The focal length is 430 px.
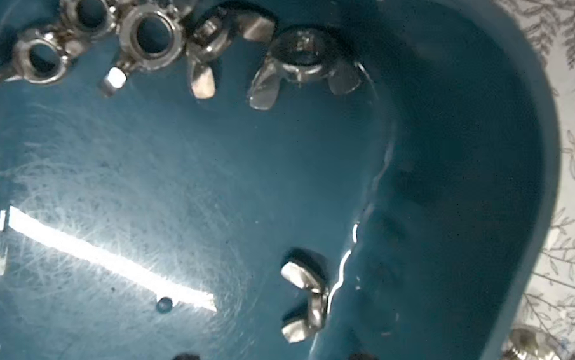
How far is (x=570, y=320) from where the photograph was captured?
0.220 metres

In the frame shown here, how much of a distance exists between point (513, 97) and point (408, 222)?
6.3 centimetres

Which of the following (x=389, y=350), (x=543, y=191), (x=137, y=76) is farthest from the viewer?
(x=389, y=350)

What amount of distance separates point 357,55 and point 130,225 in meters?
0.097

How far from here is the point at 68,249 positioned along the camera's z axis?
0.493ft

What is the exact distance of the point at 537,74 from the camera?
95 mm

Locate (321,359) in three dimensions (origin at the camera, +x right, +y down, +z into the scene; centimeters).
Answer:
(1.4, 7.0, 19.1)

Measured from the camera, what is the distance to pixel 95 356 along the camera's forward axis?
0.549 feet

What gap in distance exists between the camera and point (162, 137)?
144 mm

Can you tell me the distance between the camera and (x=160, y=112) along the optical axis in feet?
0.460

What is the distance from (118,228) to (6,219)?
0.118ft

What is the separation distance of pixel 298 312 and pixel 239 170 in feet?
0.208

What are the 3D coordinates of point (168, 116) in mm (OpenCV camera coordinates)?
(-40, -20, 141)

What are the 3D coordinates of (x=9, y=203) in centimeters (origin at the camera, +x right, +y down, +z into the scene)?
(-9.2, 0.7, 14.0)

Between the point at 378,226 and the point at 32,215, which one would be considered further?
the point at 378,226

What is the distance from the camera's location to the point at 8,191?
13.9 centimetres

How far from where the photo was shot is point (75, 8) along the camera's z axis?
12.1 centimetres

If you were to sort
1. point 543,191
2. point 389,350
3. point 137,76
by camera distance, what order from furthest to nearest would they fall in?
point 389,350 > point 137,76 > point 543,191

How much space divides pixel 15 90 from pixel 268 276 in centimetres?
10.7

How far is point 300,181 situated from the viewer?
0.525 feet

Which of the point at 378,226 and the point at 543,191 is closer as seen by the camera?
the point at 543,191

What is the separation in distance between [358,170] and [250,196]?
42 millimetres

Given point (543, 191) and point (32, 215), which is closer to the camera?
point (543, 191)
